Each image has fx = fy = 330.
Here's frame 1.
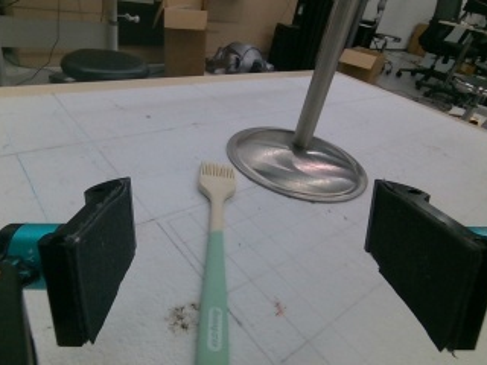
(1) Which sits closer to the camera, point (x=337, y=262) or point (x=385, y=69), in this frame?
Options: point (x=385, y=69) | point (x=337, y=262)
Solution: point (x=337, y=262)
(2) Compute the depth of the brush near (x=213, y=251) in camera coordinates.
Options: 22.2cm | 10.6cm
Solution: 22.2cm
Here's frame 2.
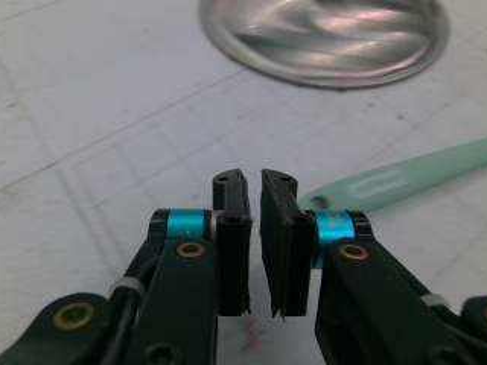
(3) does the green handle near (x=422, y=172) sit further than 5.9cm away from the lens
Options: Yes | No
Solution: Yes
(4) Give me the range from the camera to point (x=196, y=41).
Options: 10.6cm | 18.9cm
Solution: 18.9cm
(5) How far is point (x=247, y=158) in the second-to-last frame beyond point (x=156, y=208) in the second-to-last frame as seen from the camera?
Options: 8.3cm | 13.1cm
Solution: 8.3cm
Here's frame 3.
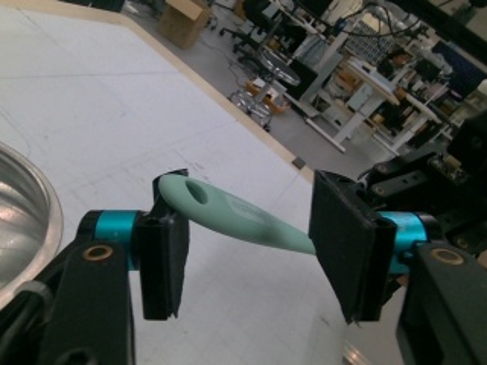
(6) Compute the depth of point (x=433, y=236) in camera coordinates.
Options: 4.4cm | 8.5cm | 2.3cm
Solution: 8.5cm
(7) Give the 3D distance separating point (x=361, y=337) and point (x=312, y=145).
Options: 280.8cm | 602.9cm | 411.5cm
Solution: 280.8cm
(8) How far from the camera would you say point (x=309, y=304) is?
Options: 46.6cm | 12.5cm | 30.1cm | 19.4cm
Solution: 30.1cm
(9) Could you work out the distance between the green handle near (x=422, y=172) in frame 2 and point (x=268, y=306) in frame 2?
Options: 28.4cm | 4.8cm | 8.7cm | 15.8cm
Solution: 8.7cm
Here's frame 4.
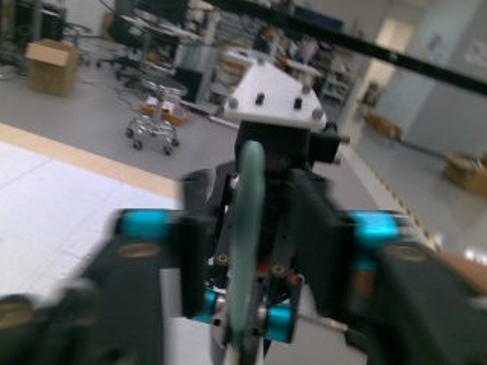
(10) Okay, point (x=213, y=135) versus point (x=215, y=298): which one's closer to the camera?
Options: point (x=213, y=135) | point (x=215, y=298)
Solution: point (x=215, y=298)
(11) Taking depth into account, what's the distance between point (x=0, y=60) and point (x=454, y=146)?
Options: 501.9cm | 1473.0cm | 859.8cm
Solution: 501.9cm
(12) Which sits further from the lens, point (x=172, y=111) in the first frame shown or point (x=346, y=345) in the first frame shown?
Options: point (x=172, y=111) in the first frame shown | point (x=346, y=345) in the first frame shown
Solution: point (x=172, y=111) in the first frame shown
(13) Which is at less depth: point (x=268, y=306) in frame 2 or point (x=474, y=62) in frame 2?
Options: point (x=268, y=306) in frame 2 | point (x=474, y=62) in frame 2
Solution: point (x=268, y=306) in frame 2
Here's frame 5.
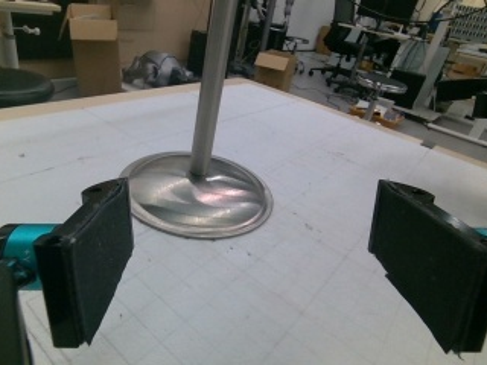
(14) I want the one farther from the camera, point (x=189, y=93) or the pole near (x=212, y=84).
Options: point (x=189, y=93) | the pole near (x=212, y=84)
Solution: point (x=189, y=93)
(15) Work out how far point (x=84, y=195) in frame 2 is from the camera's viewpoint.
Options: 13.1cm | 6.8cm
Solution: 13.1cm
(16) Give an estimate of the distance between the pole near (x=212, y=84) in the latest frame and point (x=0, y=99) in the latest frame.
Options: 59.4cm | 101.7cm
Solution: 101.7cm
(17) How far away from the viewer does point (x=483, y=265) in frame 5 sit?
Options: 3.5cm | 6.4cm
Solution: 6.4cm
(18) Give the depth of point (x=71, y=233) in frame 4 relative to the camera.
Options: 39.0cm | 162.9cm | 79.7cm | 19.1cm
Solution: 39.0cm
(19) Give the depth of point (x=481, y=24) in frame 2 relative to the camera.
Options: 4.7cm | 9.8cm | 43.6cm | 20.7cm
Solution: 20.7cm
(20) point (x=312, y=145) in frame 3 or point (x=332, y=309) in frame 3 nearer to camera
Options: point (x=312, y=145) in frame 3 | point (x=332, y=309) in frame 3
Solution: point (x=332, y=309) in frame 3
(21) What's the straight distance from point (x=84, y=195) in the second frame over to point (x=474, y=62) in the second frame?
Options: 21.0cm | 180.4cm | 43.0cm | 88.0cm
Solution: 21.0cm
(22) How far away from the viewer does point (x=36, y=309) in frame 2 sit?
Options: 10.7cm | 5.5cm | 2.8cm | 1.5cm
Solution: 10.7cm
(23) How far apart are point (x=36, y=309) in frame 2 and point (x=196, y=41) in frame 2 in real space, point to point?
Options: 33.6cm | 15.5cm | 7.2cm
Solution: 15.5cm
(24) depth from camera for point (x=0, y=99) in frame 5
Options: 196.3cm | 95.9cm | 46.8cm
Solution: 95.9cm
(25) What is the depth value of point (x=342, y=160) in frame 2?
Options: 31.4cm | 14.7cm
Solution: 14.7cm
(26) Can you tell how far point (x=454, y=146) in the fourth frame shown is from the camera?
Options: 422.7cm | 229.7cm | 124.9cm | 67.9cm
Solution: 422.7cm
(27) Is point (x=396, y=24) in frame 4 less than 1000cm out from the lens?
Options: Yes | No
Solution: Yes
